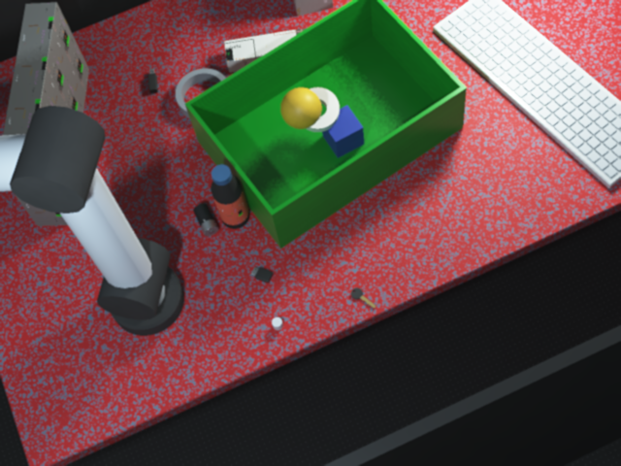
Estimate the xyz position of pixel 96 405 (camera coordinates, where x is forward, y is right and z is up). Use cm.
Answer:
(156.7, -33.3, -26.8)

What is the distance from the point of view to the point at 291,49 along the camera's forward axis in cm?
171.4

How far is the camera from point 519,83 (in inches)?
68.54

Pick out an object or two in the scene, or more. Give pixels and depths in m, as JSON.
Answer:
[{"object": "bottle", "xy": [229, 198], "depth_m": 1.591}, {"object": "ball", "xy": [301, 108], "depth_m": 1.608}]

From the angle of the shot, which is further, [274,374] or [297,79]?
[274,374]

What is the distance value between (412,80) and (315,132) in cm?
19.9

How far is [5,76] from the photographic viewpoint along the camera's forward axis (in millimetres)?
1869

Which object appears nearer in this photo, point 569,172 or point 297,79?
point 569,172

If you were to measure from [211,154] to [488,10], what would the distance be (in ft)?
1.856

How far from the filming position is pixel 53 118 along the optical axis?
1210 millimetres

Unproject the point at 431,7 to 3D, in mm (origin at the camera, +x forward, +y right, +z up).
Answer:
(1851, 222, 414)

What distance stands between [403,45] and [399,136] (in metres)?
0.209

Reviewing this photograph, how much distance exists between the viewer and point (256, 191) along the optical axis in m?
1.573

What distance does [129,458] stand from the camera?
2217 mm

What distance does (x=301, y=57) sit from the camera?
1748mm

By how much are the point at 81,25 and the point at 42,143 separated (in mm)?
827

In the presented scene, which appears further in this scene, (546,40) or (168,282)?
(546,40)

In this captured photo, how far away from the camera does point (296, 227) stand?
5.363 ft
